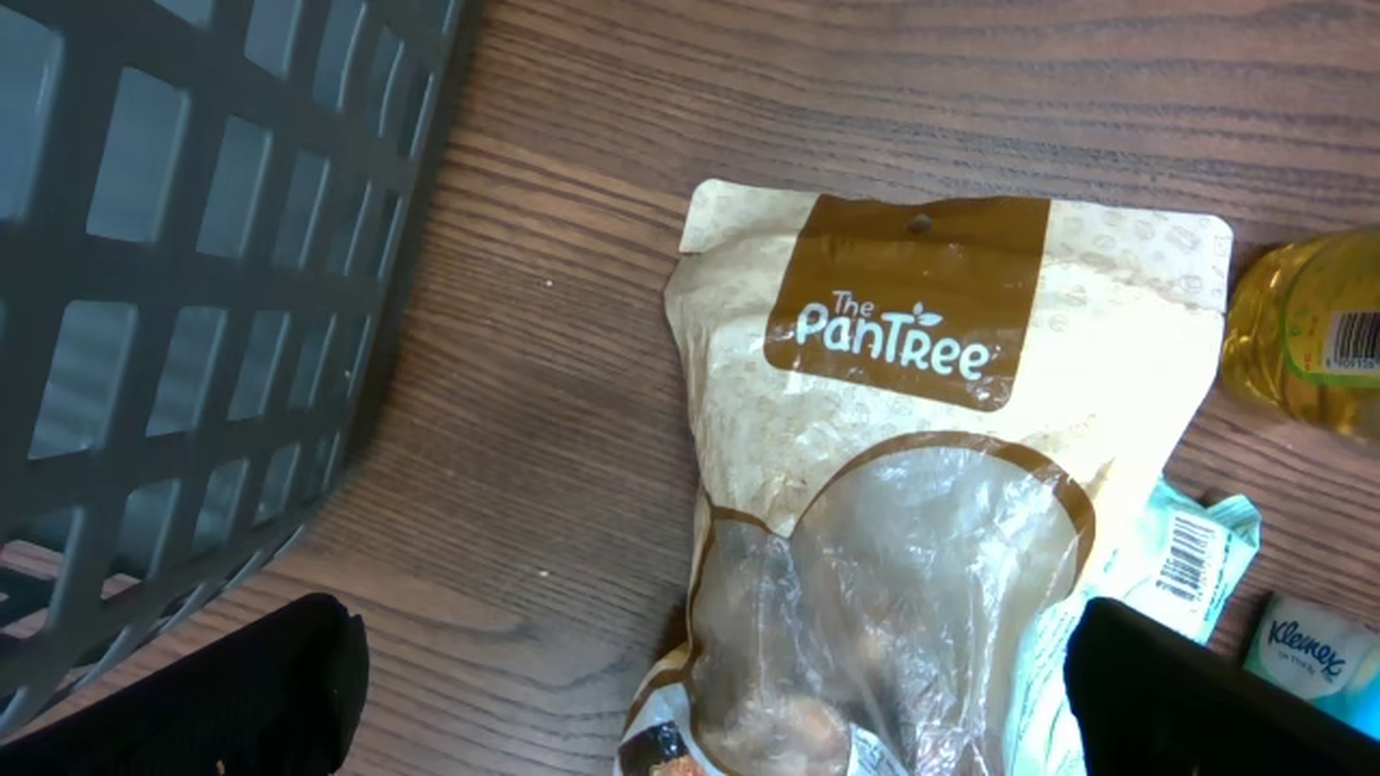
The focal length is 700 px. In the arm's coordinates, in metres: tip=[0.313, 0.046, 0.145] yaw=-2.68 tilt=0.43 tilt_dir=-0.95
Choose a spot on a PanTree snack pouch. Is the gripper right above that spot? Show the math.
PanTree snack pouch: at (951, 352)
Going straight down, the gripper lands at: (716, 493)
Error right in the picture ≈ 0.064 m
Error up in the picture ≈ 0.042 m
Picture right, in the arm's axes = (cos(yaw), sin(yaw)) = (cos(-2.68), sin(-2.68)) = (-0.895, -0.445)
Picture up, in the arm's axes = (-sin(yaw), cos(yaw)) = (0.445, -0.895)
Move = error right × picture right + error up × picture up = 0.064 × (-0.895, -0.445) + 0.042 × (0.445, -0.895) = (-0.039, -0.066) m
Goal = tip + move = (0.313, 0.046) + (-0.039, -0.066) = (0.274, -0.020) m
Length of the move = √((-0.039)² + (-0.066)²) = 0.077 m
Lined up (within 0.02 m)? 0.077 ≥ 0.02, so no
